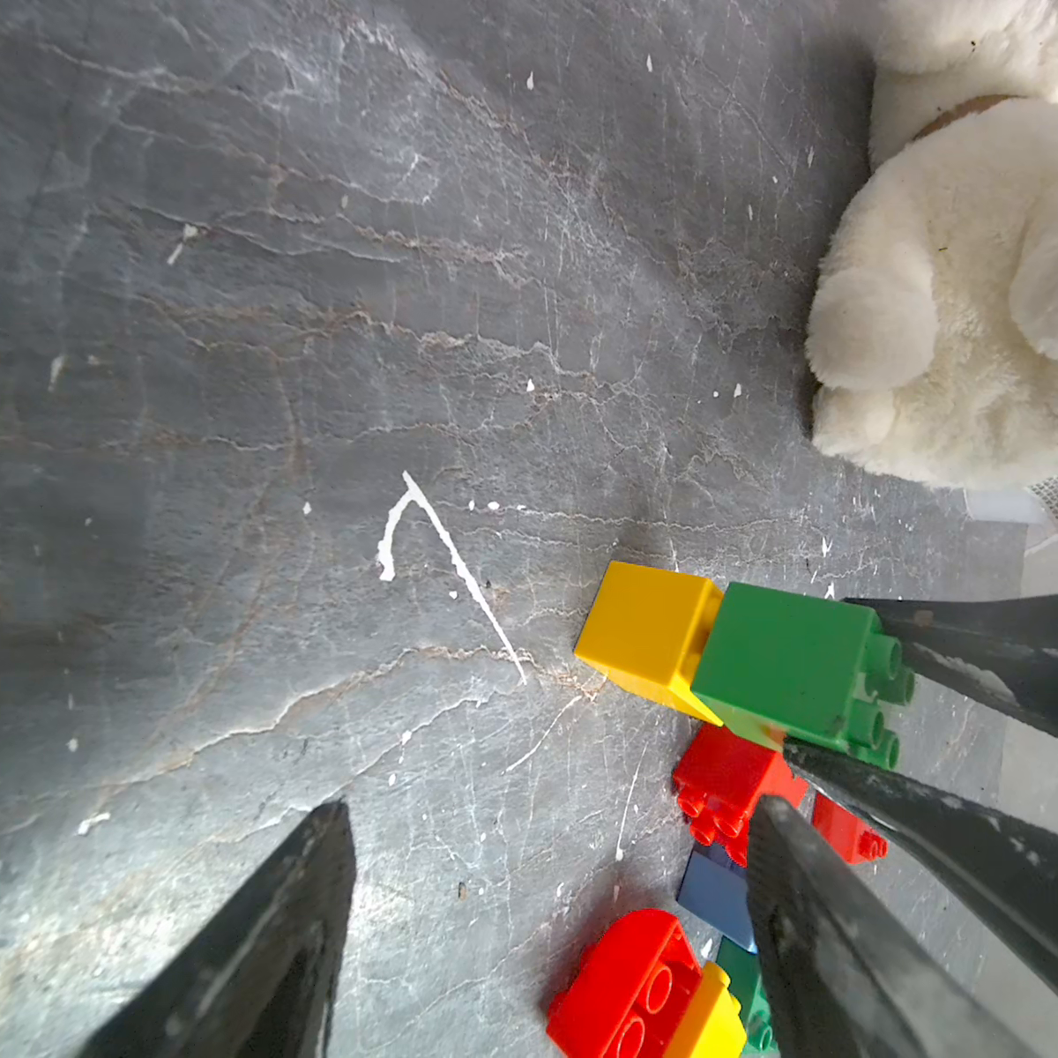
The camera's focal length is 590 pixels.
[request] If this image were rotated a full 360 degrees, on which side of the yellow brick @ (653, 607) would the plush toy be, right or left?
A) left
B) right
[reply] B
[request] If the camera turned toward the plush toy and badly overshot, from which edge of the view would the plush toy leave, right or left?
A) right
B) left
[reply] B
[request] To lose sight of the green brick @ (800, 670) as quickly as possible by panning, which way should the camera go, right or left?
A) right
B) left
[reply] B
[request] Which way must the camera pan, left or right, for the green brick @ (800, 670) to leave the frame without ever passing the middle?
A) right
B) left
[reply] B
